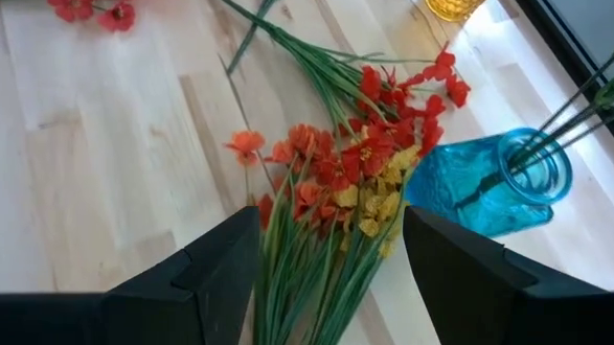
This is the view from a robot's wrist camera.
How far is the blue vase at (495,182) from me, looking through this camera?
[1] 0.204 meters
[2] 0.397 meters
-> [1]
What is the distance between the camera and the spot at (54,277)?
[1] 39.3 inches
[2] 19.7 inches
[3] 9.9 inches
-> [3]
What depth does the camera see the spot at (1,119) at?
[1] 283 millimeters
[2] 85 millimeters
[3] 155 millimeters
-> [1]
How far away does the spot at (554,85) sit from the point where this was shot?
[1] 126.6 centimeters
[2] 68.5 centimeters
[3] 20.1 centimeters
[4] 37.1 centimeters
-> [4]
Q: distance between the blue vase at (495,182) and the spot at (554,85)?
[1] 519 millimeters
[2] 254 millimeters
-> [2]
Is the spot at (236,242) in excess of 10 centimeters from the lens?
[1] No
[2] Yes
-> [1]
